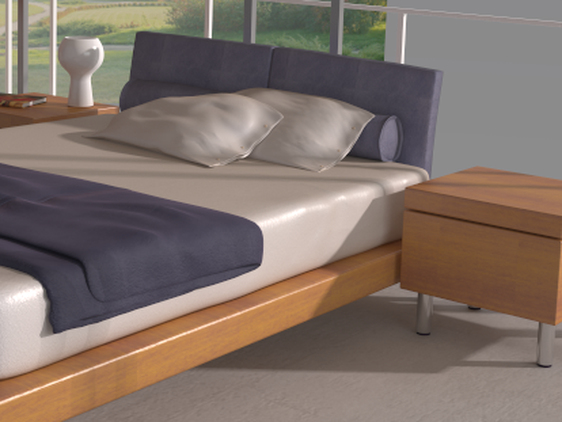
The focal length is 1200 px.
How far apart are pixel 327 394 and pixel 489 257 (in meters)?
0.78

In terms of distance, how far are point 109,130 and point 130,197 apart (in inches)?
42.9

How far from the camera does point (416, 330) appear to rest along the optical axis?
4567mm

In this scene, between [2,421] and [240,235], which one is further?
[240,235]

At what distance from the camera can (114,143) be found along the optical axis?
199 inches

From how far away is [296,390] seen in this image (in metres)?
4.00

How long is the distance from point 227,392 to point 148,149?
1311 mm

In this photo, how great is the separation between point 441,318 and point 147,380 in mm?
1612

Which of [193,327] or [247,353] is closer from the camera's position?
[193,327]

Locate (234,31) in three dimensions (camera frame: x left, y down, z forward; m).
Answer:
(0.98, -3.75, 25.06)

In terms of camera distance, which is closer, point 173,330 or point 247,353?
point 173,330

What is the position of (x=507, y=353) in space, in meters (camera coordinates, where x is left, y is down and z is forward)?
(-0.82, 0.51, 4.39)

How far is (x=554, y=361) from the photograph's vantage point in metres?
4.32

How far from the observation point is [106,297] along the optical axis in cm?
334

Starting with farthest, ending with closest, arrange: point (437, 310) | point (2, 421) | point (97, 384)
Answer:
point (437, 310) > point (97, 384) > point (2, 421)

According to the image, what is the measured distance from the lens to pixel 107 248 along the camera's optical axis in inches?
133

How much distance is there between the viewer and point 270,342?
443cm

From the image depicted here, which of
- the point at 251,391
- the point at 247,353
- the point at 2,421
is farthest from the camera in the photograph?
the point at 247,353

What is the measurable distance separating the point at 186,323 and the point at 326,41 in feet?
73.1

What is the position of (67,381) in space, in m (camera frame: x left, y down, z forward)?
(0.56, 0.45, 3.24)

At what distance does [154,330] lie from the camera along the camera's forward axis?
11.8ft

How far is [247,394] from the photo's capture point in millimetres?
3953

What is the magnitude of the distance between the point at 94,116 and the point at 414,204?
6.34ft
